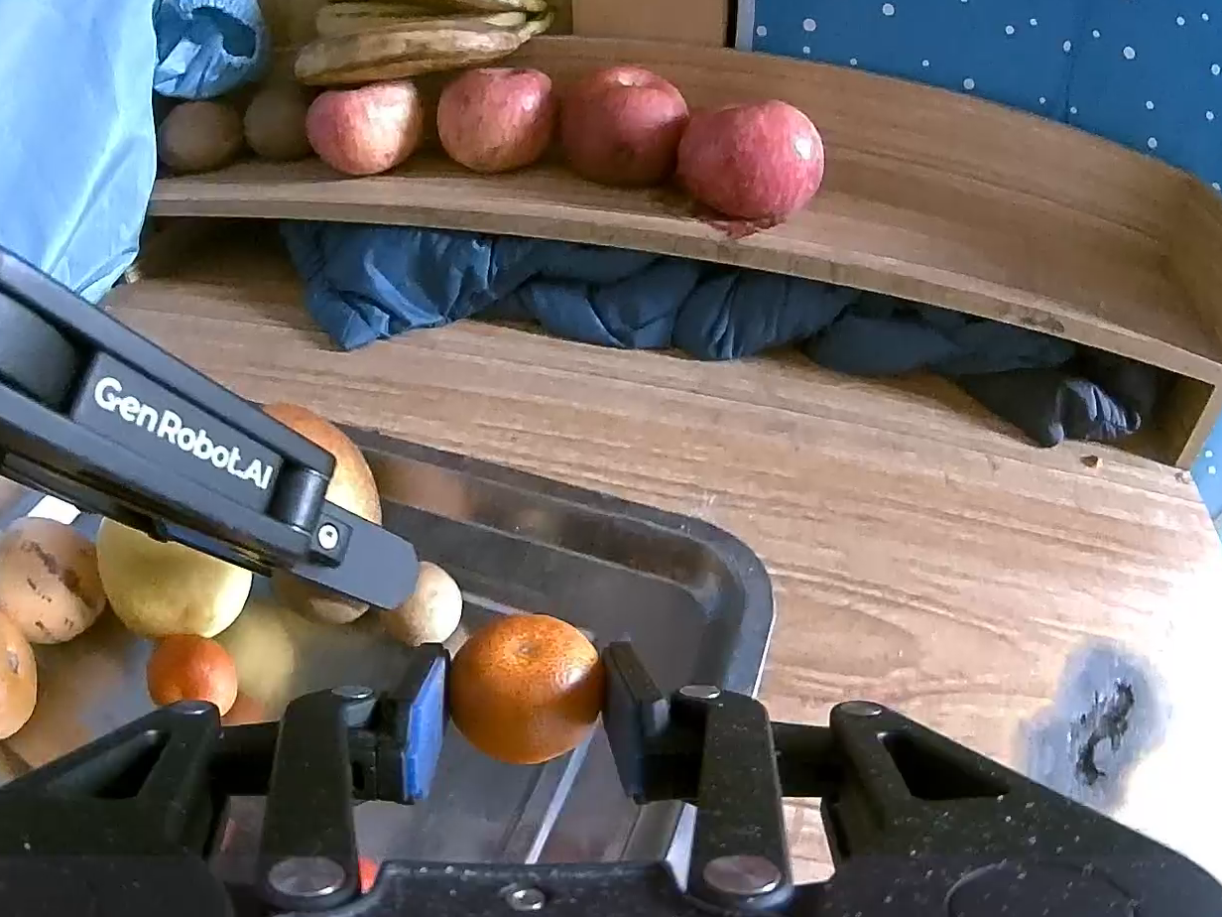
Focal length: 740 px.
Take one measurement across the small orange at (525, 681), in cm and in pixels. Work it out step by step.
True size ≈ 2.8 cm
Endpoints: (525, 615), (525, 763)
Size in pixels = 763 - 615 = 148 px
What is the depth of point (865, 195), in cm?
35.9
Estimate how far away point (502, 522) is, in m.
0.28
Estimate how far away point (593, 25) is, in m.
0.37
